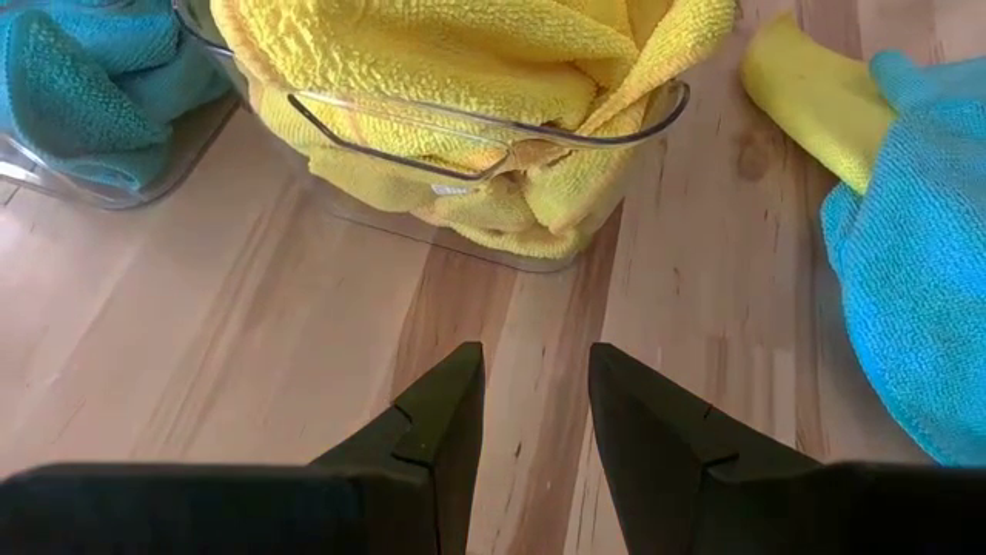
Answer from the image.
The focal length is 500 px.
**Question:** Would a gripper entering from the left border of the photo reach the teal cloth seen at (x=905, y=232) sooner than one entering from the right border?
**Answer:** No.

**Question:** To lose sight of the teal cloth seen at (x=905, y=232) as quickly as possible by panning, which way should the camera go, left or right?
**Answer:** Left.

